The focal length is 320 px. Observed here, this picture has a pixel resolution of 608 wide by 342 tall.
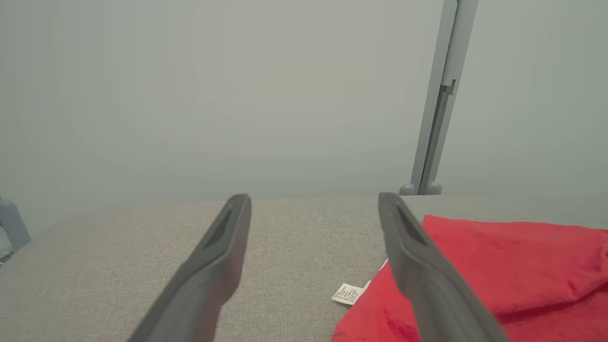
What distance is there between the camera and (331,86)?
0.70 metres

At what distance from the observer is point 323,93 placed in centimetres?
70.5

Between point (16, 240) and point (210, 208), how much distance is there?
2.084 ft

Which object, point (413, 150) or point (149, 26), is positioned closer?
point (149, 26)

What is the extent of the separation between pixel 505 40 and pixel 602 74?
287 mm

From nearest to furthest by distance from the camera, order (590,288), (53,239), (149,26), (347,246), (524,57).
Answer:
(590,288), (347,246), (53,239), (149,26), (524,57)

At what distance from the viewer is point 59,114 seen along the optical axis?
0.67 m

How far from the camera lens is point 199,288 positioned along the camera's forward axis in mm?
69

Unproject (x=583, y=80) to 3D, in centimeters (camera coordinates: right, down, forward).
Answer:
(67.5, -22.0, 73.0)

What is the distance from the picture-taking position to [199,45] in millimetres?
645

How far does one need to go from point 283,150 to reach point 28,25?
533 mm

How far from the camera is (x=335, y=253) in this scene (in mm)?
369

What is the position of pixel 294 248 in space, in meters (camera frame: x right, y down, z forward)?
(-0.011, 0.092, 0.378)

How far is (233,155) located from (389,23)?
1.447ft

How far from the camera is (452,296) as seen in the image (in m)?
0.07

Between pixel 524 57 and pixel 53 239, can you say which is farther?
pixel 524 57

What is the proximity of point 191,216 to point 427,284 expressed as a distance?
43.5cm

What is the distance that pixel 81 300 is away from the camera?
31.2cm

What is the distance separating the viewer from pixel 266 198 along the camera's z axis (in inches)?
31.39

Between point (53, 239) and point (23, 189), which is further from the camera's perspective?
point (23, 189)

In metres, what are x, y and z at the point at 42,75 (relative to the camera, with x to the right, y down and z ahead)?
(-0.511, -0.187, 0.638)

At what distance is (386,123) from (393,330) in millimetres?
569

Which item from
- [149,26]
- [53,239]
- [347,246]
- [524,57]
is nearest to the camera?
[347,246]
